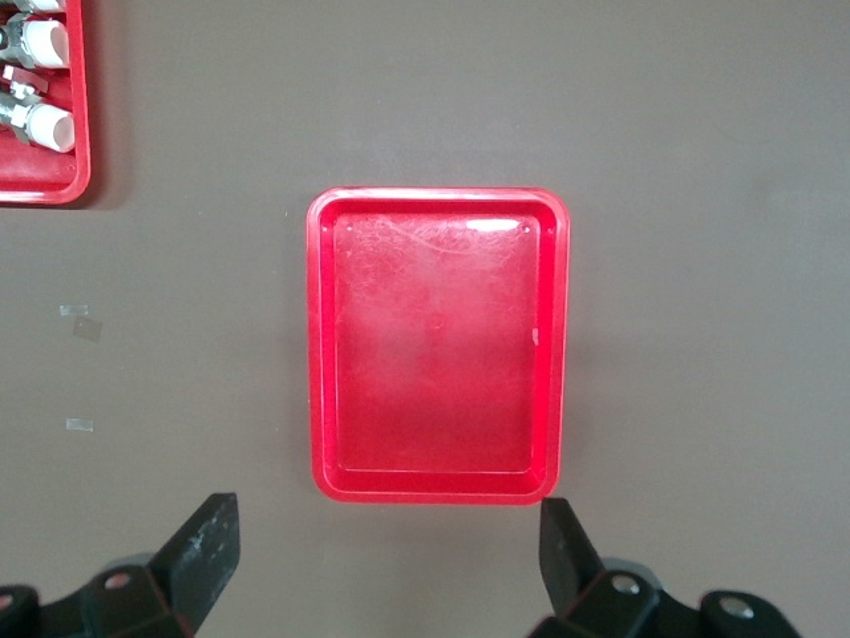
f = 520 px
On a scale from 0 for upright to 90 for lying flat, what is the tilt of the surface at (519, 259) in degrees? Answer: 90°
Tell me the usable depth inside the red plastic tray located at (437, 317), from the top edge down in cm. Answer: 2.6 cm
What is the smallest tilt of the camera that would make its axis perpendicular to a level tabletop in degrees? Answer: 7°
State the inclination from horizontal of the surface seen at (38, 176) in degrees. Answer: 1°
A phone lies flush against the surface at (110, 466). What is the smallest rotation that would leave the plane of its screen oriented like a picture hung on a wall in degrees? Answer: 90°
